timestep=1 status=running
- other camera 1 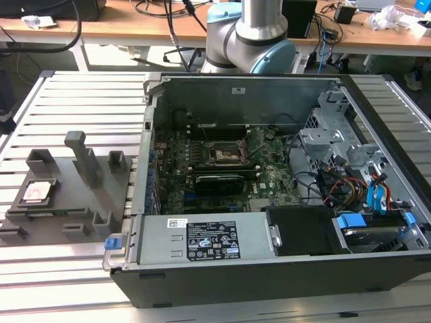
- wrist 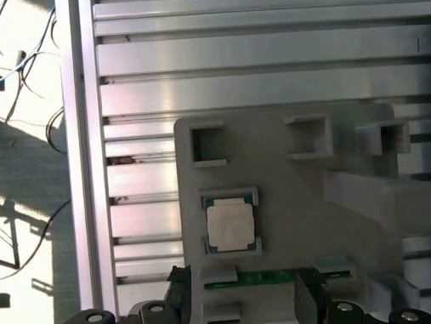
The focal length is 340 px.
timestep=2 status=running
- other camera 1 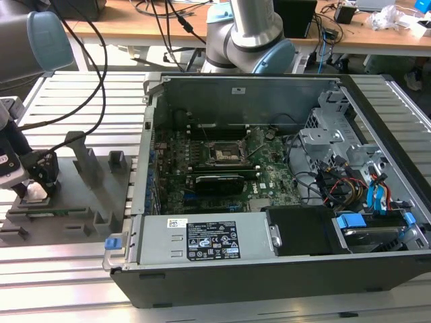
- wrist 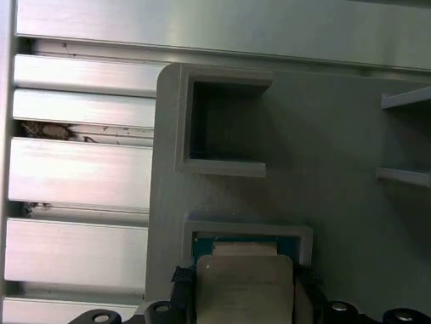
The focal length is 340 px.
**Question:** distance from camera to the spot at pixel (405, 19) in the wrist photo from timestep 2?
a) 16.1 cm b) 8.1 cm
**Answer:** a

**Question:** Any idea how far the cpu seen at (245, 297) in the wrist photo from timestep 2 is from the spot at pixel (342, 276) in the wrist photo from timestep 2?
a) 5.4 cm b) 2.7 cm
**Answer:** a

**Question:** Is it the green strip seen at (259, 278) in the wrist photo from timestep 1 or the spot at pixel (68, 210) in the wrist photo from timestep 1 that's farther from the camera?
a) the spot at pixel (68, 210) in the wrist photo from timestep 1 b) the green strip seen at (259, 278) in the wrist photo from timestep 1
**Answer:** a

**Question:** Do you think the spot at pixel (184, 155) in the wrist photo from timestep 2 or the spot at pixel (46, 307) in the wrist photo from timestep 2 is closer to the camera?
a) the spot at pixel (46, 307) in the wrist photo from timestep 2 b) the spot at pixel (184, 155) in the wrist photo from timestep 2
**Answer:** b

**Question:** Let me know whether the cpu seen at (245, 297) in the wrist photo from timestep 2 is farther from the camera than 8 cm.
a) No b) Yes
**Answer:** b

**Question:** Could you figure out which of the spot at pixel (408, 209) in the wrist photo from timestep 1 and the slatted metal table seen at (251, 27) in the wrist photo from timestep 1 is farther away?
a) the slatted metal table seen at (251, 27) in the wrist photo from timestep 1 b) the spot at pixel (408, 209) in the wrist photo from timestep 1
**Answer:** a

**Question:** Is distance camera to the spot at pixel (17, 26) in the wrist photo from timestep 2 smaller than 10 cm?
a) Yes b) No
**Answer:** b

